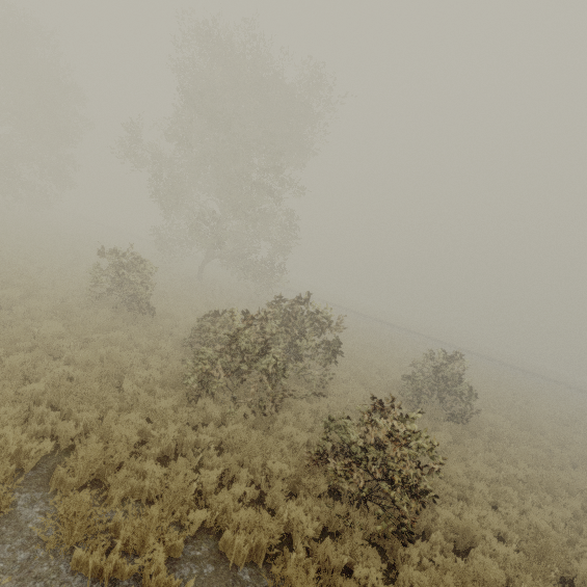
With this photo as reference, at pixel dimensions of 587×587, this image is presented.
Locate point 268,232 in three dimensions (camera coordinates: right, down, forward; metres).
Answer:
(-2.15, -5.11, 27.65)

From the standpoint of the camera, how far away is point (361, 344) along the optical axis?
2366 centimetres

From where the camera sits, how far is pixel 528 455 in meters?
13.0

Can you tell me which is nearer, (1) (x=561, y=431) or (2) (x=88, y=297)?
(2) (x=88, y=297)

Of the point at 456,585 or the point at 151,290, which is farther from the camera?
the point at 151,290

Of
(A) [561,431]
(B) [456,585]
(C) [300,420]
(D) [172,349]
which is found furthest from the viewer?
(A) [561,431]

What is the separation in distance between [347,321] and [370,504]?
1061 inches

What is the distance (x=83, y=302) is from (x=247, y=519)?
11801 mm

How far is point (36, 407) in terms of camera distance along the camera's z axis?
6455 mm

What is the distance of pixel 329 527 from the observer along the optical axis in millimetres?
6493

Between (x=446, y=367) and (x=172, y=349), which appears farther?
(x=446, y=367)

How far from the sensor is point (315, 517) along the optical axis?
591 centimetres

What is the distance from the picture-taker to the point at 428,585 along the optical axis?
546 centimetres

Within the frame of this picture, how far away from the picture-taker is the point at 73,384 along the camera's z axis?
26.0ft

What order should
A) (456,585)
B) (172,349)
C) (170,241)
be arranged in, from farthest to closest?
(170,241)
(172,349)
(456,585)

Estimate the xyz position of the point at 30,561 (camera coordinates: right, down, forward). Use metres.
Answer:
(-3.31, 3.37, 4.05)

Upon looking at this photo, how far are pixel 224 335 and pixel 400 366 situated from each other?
1595cm

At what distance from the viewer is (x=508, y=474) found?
36.0 feet

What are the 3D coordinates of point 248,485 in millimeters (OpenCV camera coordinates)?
(-948, 4002, 6884)

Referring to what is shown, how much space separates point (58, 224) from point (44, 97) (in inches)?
453
